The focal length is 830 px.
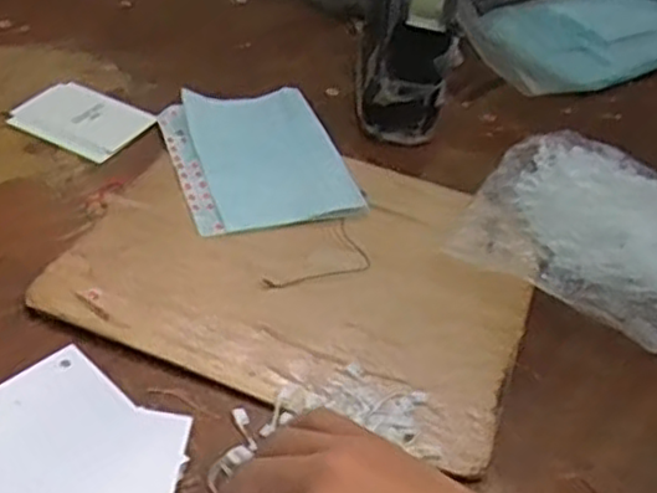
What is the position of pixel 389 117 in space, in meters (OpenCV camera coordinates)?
(0.049, -0.105, 0.675)

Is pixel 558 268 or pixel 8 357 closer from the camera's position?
pixel 8 357

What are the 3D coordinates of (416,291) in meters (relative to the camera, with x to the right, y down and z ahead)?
(0.057, 0.029, 0.542)

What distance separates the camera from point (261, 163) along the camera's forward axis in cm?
62.4

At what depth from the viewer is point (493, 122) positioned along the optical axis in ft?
2.38

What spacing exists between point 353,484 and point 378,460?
0.02 metres

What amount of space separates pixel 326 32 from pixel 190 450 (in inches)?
19.32

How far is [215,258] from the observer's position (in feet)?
1.78

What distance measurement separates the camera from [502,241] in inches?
22.39

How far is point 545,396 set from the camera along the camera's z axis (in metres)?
0.49

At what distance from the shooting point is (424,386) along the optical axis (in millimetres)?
486

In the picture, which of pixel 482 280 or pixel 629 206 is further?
pixel 629 206

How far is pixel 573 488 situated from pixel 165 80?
460mm

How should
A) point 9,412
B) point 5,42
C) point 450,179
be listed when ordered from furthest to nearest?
point 5,42, point 450,179, point 9,412

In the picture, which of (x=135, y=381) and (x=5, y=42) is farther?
(x=5, y=42)

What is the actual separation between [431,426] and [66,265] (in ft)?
0.81

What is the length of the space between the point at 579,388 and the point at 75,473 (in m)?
0.29

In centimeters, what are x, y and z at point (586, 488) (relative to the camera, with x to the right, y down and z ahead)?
(13.9, 13.0, 45.2)

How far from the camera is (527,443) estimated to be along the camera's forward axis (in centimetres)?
46.5

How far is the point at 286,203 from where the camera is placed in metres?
0.59

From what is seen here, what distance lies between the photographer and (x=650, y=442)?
484mm

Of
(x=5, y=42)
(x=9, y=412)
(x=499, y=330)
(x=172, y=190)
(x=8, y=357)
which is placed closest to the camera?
(x=9, y=412)

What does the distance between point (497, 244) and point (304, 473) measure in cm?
26.8
